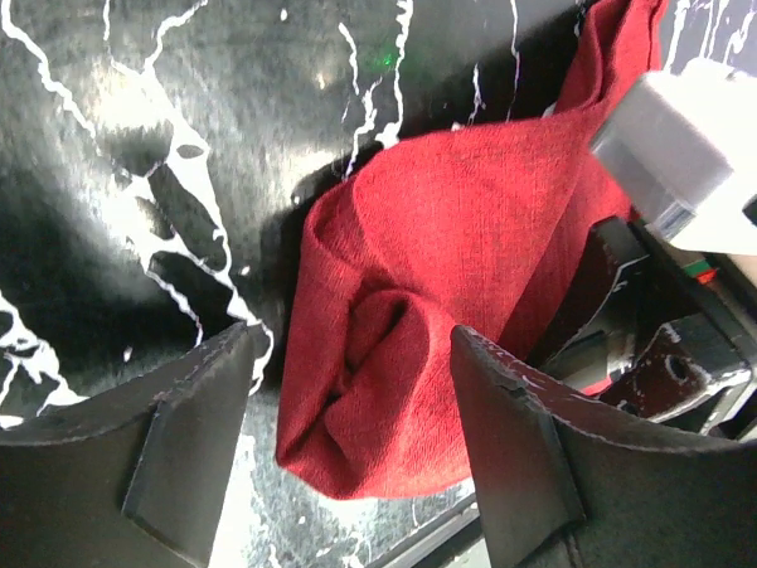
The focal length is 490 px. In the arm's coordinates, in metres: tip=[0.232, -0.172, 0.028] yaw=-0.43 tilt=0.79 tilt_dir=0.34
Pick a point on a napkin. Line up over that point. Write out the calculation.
Napkin: pixel (456, 219)
Where the gripper would land: (340, 332)
Gap right in the image ≈ 0.050 m
Gap up in the image ≈ 0.028 m
Image right, in the arm's axes = (cos(yaw), sin(yaw)) = (cos(-0.43), sin(-0.43)) = (0.909, -0.417)
Image up, in the arm's axes = (-sin(yaw), cos(yaw)) = (0.417, 0.909)
Move = gap right × image right + gap up × image up = 0.050 × (0.909, -0.417) + 0.028 × (0.417, 0.909) = (0.057, 0.005) m
Goal = tip + move = (0.232, -0.172) + (0.057, 0.005) = (0.289, -0.167) m
Distance to move = √(0.057² + 0.005²) = 0.057 m
Lined up already (within 0.02 m)? 0.057 ≥ 0.02, so no
